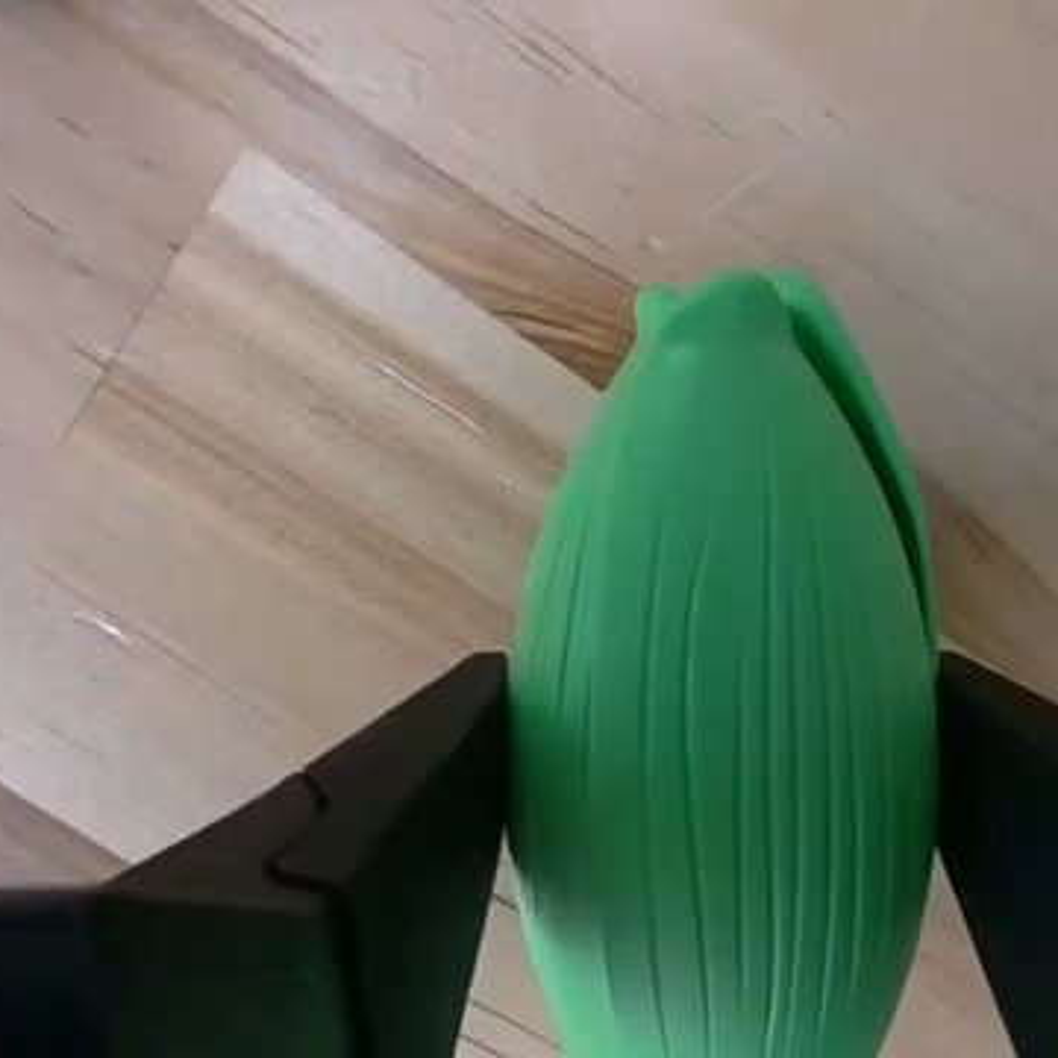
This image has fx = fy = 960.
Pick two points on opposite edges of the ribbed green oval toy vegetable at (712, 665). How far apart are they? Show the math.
Physical size: about 4.2 cm
Opposite edges: (512, 665), (933, 665)
Apparent size = 933 - 512 = 421 px
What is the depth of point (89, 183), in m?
0.118
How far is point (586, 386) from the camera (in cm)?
12.2
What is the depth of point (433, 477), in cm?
12.3
